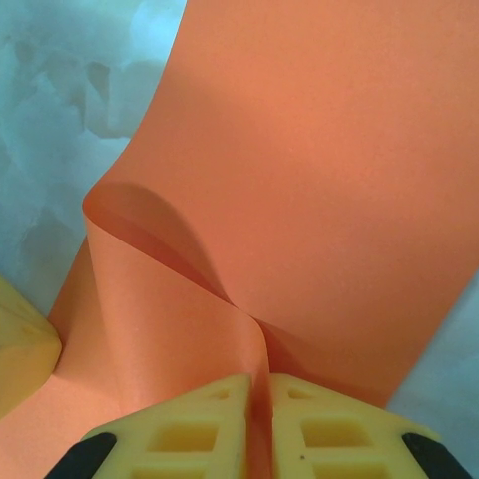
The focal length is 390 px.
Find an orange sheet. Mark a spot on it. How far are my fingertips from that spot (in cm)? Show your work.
Where the fingertips would meet: at (261, 391), depth ≈ 9.3 cm
Orange sheet: at (330, 160), depth ≈ 9.1 cm
Ahead = object depth - fingertip depth = 9.1 - 9.3 = -0.2 cm
Right of the fingertips ≈ 1.6 cm
Down from the fingertips ≈ -5.5 cm
Total distance = √(ahead² + right² + down²) = √((-0.2)² + 1.6² + (-5.5)²) = 5.7 cm
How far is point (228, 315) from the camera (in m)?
0.099
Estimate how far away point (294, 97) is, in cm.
9.4
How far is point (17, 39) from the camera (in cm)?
13.3
